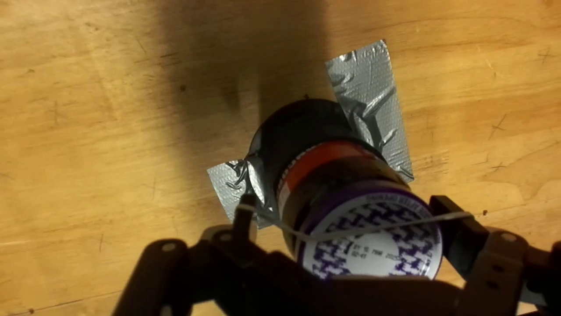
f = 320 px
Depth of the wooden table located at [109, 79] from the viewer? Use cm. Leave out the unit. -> 22.8
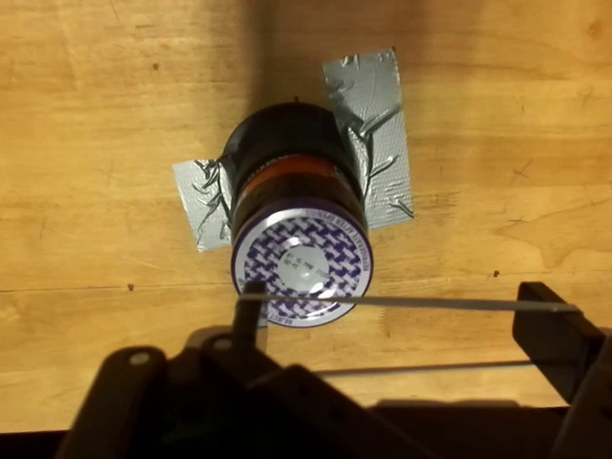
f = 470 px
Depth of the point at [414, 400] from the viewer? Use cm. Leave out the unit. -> 42.9
